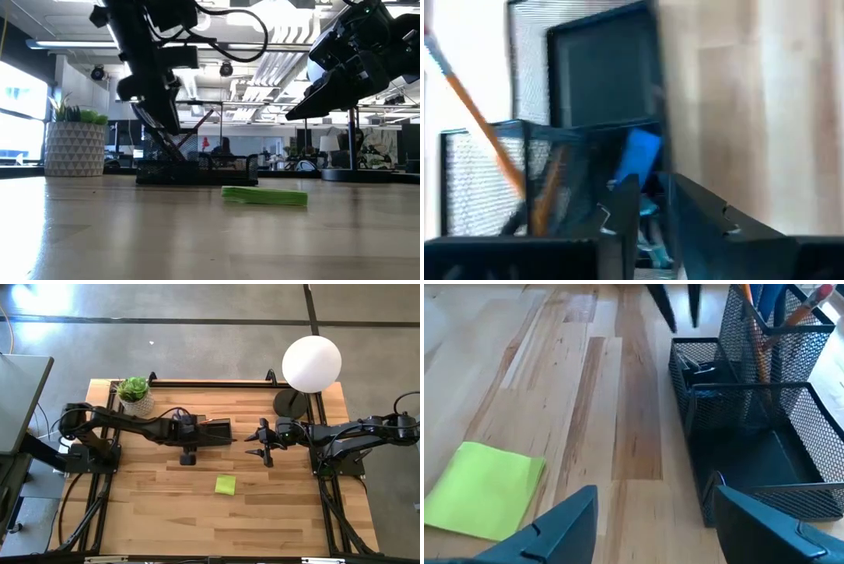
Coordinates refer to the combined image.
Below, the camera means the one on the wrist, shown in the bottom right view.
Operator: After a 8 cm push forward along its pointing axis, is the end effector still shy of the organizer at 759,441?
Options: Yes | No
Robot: Yes
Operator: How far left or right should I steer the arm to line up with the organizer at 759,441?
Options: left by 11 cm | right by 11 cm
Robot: right by 11 cm
